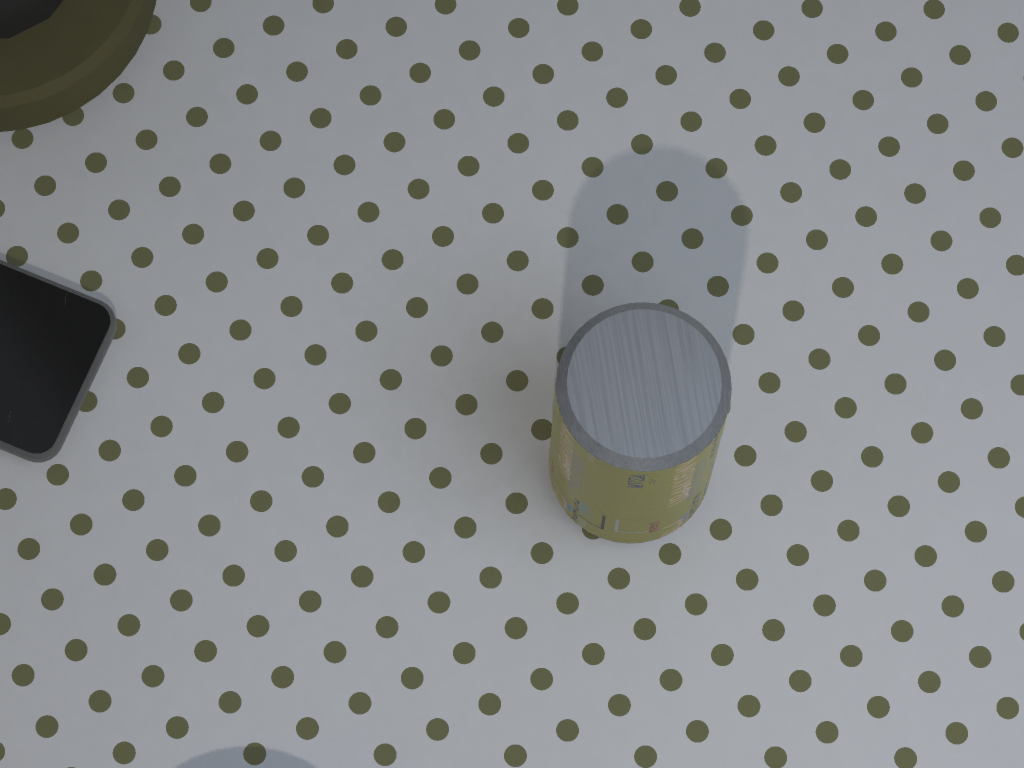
Tell me how far into the scene the spot at x=35, y=452 sits, measured from the camera. (in feet) Leave out the unit.
Answer:
4.6
Between the can at x=637, y=421 and the spot at x=35, y=452, how far is it, in feet? Leave out the unit.
Answer:
0.9
What depth would a depth sensor at the camera report for the can at x=637, y=421, in feet? Leave out the unit.
Answer:
4.3
For the log: distance between the spot at x=975, y=736 and the spot at x=929, y=33, in feet? Leave out the unit.
Answer:
1.0
What's the distance from my viewpoint to the spot at x=1021, y=635, in feet? Leave out the unit.
Answer:
4.6
What is the distance between the camera and the spot at x=499, y=135, in feet? Leave out the unit.
Answer:
4.8
Find the distance between the spot at x=233, y=739 and the camera. (in feet) Leave out the unit.
Answer:
4.5
How far away does the spot at x=929, y=33 sit from the point where this was shot, in feet? Leave out the unit.
Answer:
4.8
